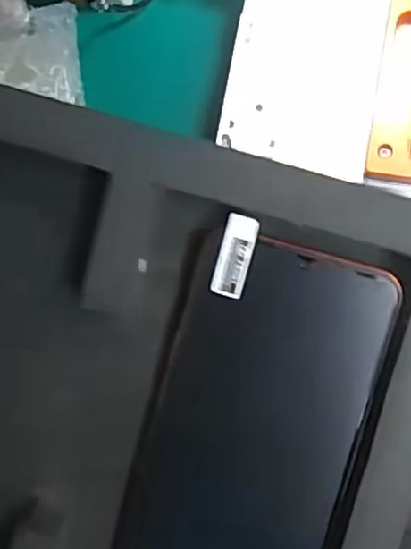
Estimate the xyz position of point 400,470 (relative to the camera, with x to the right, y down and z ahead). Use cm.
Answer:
(6.9, 6.9, 23.7)

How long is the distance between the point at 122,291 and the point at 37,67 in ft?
1.291

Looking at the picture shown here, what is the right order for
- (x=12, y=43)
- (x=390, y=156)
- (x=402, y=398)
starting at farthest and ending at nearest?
(x=12, y=43), (x=390, y=156), (x=402, y=398)

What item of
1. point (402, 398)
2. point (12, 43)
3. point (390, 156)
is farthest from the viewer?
point (12, 43)

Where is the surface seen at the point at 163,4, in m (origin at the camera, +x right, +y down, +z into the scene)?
(-0.038, -0.251, 0.609)

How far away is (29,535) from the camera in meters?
0.265

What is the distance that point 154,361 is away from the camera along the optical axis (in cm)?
26.2

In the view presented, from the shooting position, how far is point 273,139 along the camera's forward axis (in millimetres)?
467

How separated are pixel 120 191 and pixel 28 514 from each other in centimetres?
12.9

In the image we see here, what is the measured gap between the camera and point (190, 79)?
57.2 cm

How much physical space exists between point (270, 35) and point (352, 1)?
0.063 metres

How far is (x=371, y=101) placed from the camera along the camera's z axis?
0.455m

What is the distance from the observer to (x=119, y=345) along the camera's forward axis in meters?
0.264

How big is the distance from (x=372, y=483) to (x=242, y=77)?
1.063ft

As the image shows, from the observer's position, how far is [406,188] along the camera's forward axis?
0.459 metres

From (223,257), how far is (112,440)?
8.5cm

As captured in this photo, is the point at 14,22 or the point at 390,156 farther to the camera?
the point at 14,22

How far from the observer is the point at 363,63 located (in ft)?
1.510

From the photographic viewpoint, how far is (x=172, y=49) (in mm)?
589

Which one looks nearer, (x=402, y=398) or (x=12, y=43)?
(x=402, y=398)

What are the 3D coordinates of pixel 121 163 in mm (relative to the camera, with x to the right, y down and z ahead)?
(-30, -41, 242)

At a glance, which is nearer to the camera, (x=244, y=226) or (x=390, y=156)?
(x=244, y=226)
